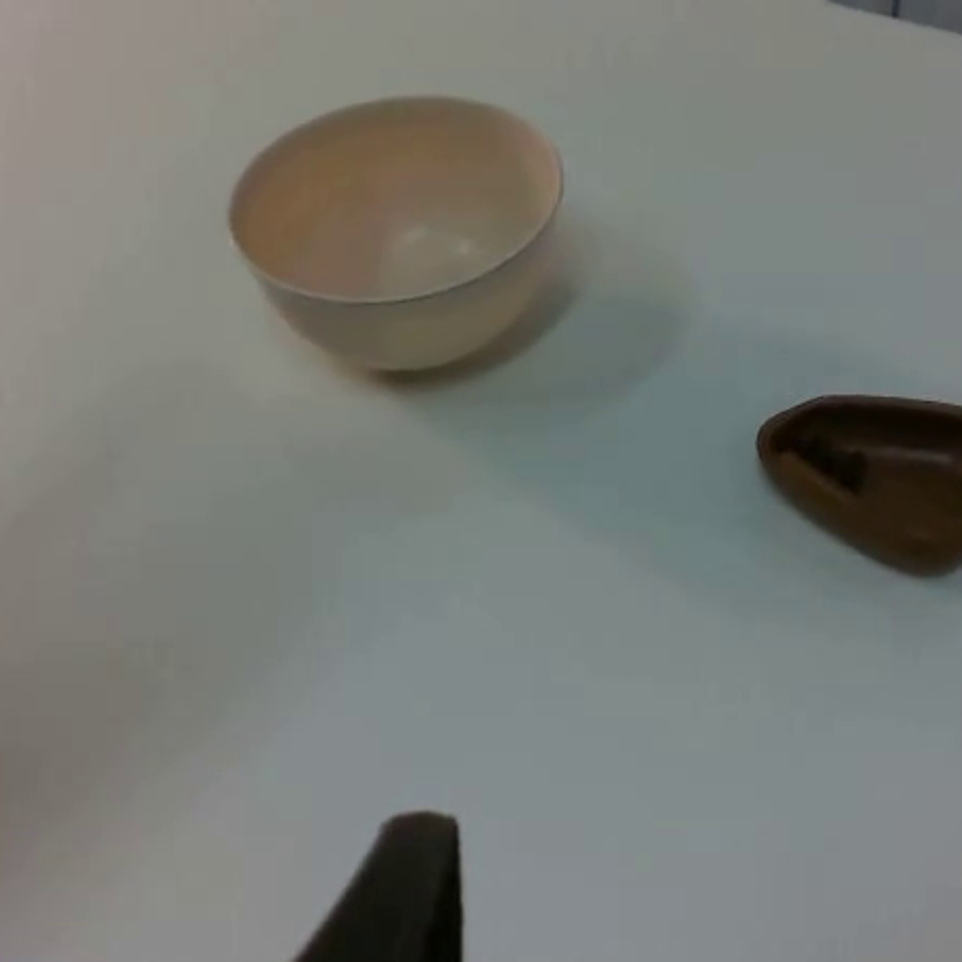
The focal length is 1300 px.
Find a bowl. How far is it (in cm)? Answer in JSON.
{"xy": [391, 222], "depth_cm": 62.7}
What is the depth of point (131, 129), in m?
0.736
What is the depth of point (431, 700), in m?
0.469
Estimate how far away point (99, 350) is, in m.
0.612
